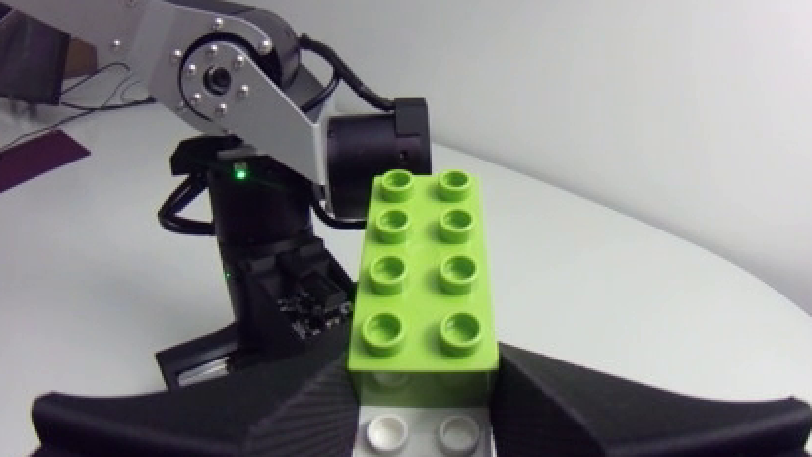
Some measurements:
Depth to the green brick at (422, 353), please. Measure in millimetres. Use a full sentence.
The green brick at (422, 353) sits 96 millimetres from the camera.
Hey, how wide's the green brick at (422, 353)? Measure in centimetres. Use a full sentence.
The true width of the green brick at (422, 353) is 3.2 centimetres.
